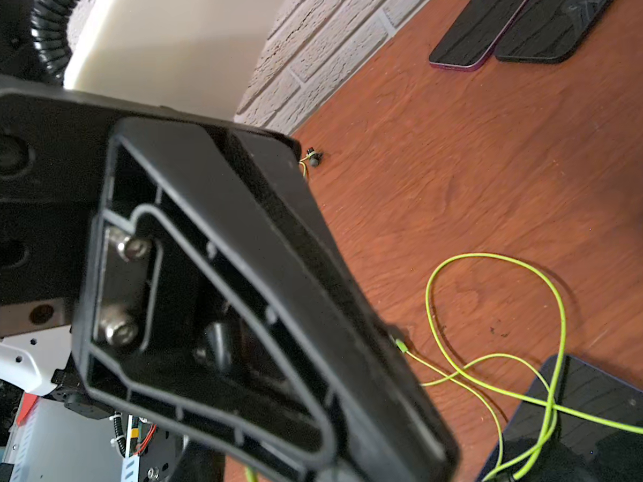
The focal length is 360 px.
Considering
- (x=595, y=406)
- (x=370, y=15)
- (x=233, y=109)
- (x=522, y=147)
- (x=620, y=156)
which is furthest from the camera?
(x=370, y=15)

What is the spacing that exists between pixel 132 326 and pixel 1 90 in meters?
0.056

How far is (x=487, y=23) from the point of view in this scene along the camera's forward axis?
0.394 m

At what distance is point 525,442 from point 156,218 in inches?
9.61

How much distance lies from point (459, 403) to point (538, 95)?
24.7cm

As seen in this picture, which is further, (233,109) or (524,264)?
(524,264)

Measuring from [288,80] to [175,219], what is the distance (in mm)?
545

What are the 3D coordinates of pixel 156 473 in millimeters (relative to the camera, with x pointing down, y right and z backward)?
(245, -189, -404)

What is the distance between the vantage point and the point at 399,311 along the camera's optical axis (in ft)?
1.065

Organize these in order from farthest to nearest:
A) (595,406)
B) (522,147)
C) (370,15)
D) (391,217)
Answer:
(370,15) → (391,217) → (522,147) → (595,406)

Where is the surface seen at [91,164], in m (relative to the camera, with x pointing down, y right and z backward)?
(-0.017, -0.055, -0.079)

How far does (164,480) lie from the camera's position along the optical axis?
391 millimetres

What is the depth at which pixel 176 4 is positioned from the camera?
0.084 meters

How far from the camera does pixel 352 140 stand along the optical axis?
46.1 cm

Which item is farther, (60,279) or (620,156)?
(620,156)

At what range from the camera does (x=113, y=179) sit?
0.258 ft

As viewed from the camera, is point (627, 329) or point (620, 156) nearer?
point (627, 329)

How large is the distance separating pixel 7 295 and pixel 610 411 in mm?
274

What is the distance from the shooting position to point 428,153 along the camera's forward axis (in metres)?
0.378

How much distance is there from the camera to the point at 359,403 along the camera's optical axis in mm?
61

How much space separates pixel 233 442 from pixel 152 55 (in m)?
0.089

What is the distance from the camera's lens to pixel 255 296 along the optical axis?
0.072 m

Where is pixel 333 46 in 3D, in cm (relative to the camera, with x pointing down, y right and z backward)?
(-28.5, 1.6, -55.6)
